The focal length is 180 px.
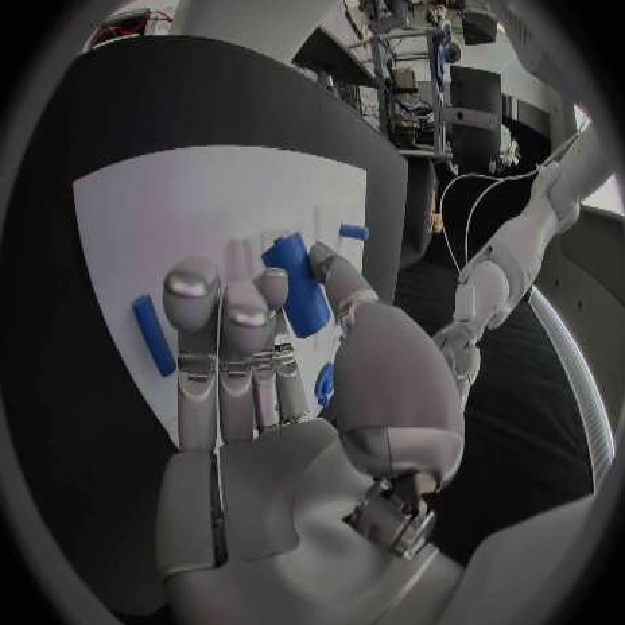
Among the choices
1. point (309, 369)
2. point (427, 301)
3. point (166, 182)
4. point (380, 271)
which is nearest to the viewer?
point (166, 182)

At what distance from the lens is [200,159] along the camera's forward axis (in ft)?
0.333

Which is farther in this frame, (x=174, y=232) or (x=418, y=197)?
(x=418, y=197)

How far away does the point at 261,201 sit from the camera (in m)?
0.154

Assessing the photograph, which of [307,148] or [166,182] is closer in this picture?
[166,182]

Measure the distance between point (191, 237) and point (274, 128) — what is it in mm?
118

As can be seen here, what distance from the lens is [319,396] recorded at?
32.4 centimetres

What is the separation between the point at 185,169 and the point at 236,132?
5.3 centimetres

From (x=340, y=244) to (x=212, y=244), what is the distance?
19.3 centimetres

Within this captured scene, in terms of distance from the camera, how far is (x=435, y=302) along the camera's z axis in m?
1.605

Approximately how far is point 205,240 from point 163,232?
0.034m

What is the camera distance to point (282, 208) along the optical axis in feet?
0.568

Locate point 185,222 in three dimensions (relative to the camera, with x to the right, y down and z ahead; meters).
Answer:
(-0.094, -0.054, 0.108)

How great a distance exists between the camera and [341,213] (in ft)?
0.842

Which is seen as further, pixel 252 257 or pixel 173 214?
pixel 252 257

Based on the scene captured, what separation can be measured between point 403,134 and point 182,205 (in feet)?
4.593

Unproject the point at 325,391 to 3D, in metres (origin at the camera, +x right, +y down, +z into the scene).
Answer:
(0.025, 0.120, 0.331)

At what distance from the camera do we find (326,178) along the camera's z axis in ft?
0.699

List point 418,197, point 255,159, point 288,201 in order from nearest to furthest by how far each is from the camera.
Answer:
point 255,159, point 288,201, point 418,197

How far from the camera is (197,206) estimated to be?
4.39 inches

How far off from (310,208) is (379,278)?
1.148 ft

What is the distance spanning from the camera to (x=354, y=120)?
233mm

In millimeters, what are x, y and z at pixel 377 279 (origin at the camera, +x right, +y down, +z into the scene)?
(185, -75, 488)
